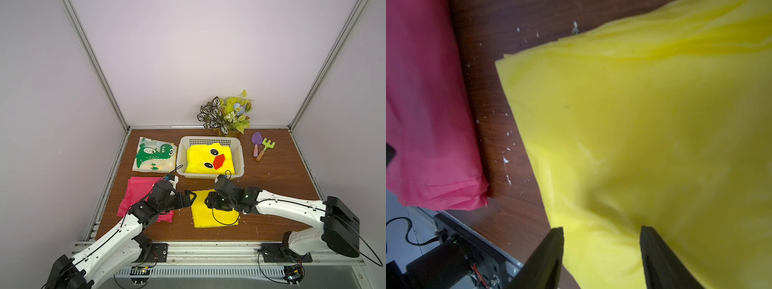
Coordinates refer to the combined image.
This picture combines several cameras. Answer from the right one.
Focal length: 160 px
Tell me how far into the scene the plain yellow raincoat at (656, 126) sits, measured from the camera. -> About 8.5 cm.
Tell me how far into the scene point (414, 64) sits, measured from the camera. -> About 16.0 cm.
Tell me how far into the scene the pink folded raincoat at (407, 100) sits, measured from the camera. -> About 17.3 cm.
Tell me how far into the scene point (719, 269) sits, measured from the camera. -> About 8.1 cm.
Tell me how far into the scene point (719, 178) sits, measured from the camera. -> About 7.7 cm.
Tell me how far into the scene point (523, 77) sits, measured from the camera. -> About 10.7 cm.
